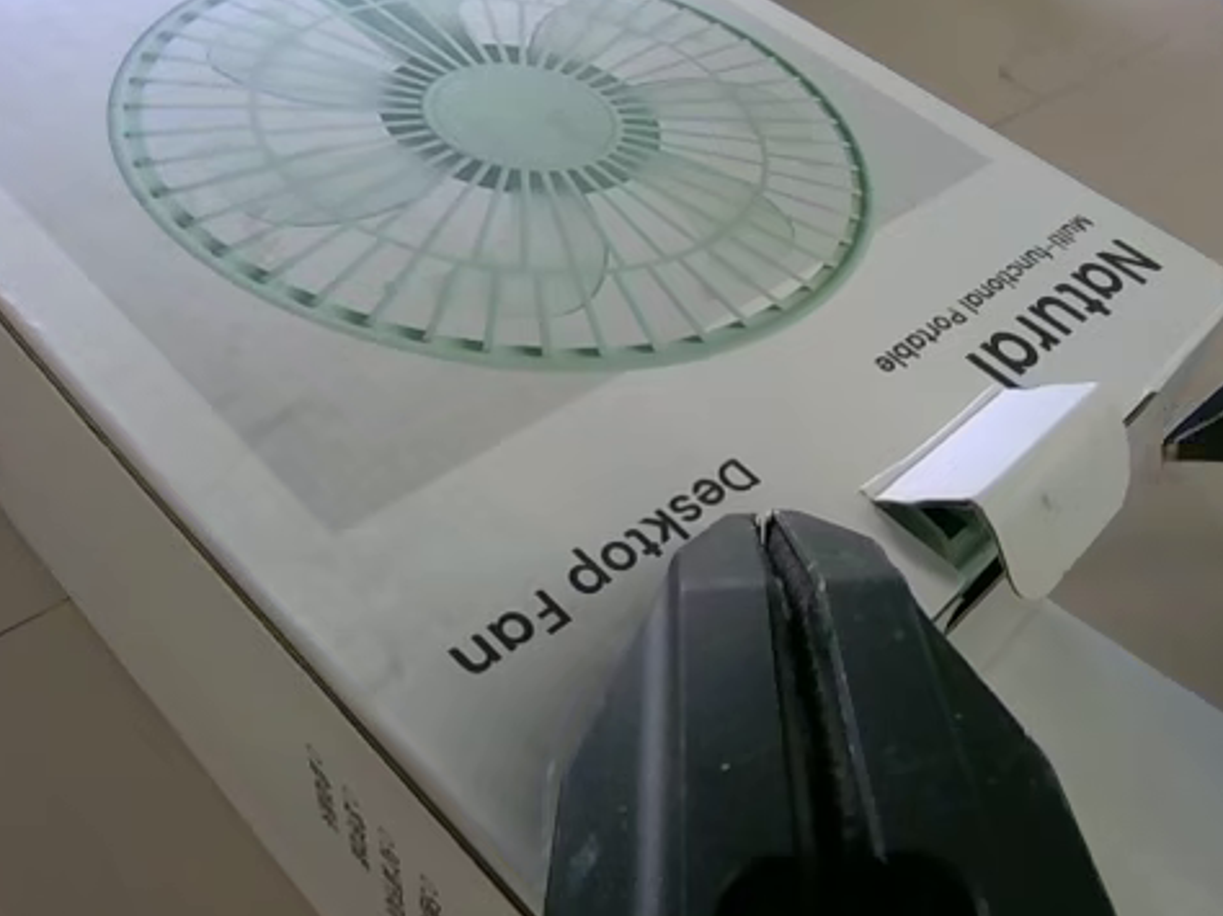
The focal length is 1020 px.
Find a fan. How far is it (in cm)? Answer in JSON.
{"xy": [488, 161], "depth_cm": 15.1}
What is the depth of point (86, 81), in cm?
14.3
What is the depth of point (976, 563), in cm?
11.9
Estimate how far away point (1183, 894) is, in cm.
18.3
